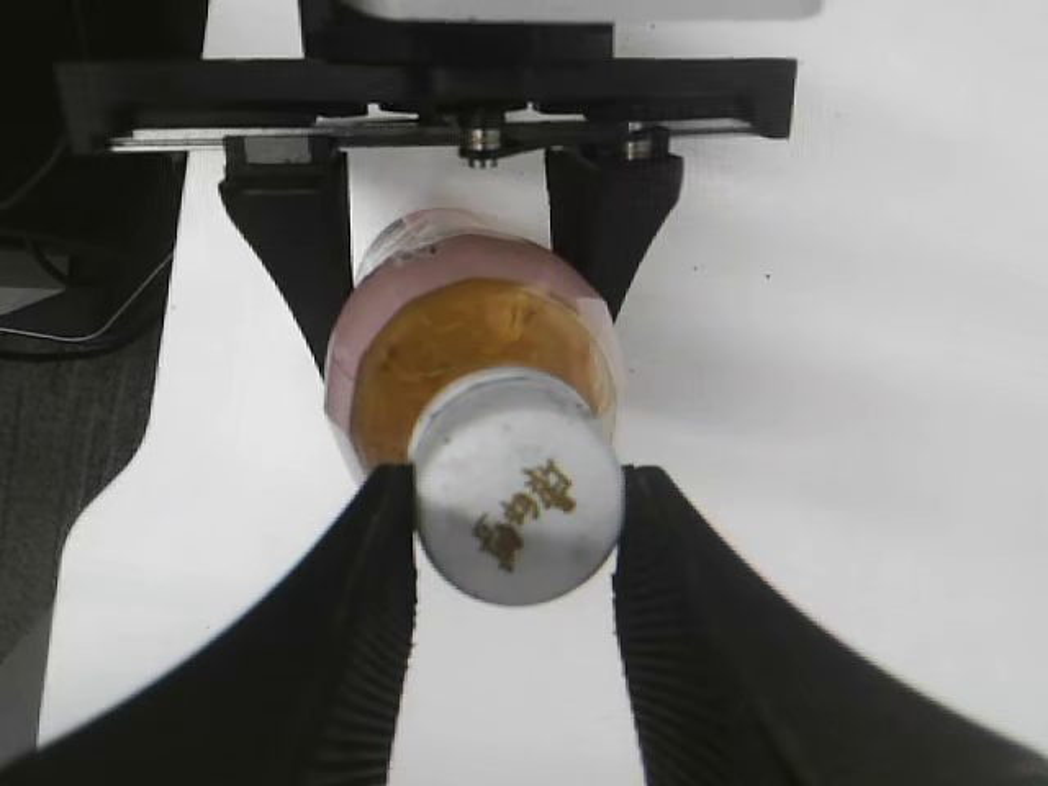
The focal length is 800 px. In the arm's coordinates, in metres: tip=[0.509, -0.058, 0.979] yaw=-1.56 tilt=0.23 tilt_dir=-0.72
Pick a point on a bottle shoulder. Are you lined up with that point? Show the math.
Bottle shoulder: pixel (477, 351)
Going straight down, the gripper lands at: (520, 531)
Offset right in the image ≈ -0.004 m
Offset up in the image ≈ 0.023 m
Image right, in the arm's axes = (cos(yaw), sin(yaw)) = (cos(-1.56), sin(-1.56)) = (0.011, -1.000)
Image up, in the arm's axes = (-sin(yaw), cos(yaw)) = (1.000, 0.011)
Move = offset right × image right + offset up × image up = -0.004 × (0.011, -1.000) + 0.023 × (1.000, 0.011) = (0.023, 0.004) m
Target = tip + move = (0.509, -0.058) + (0.023, 0.004) = (0.532, -0.054) m
Distance to move = √(0.023² + 0.004²) = 0.023 m
Lined up (within 0.02 m)? 0.023 ≥ 0.02, so no
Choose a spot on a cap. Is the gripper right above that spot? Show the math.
Cap: pixel (516, 513)
Going straight down, the gripper lands at: (520, 531)
Offset right in the image ≈ -0.004 m
Offset up in the image ≈ 0.010 m
Image right, in the arm's axes = (cos(yaw), sin(yaw)) = (cos(-1.56), sin(-1.56)) = (0.011, -1.000)
Image up, in the arm's axes = (-sin(yaw), cos(yaw)) = (1.000, 0.011)
Move = offset right × image right + offset up × image up = -0.004 × (0.011, -1.000) + 0.010 × (1.000, 0.011) = (0.010, 0.004) m
Target = tip + move = (0.509, -0.058) + (0.010, 0.004) = (0.519, -0.054) m
Distance to move = √(0.010² + 0.004²) = 0.011 m
Lined up (within 0.02 m)? 0.011 < 0.02, so yes
